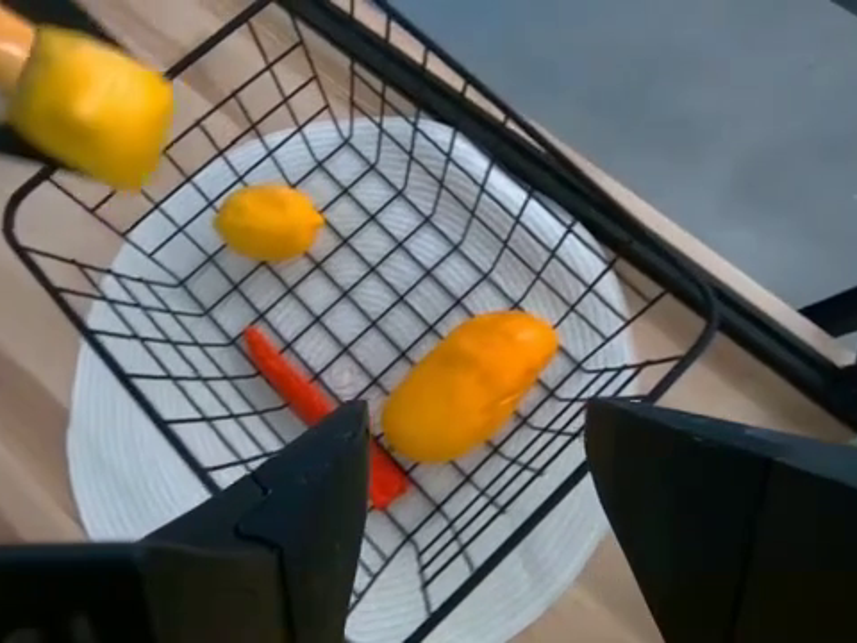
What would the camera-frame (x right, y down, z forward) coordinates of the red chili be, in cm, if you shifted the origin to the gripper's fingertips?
(-8.6, 2.7, 25.0)
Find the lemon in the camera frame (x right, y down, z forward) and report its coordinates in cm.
(-9.8, -6.3, 36.0)
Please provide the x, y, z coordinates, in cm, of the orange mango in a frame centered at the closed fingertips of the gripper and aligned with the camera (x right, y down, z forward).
(1.2, 1.7, 21.3)
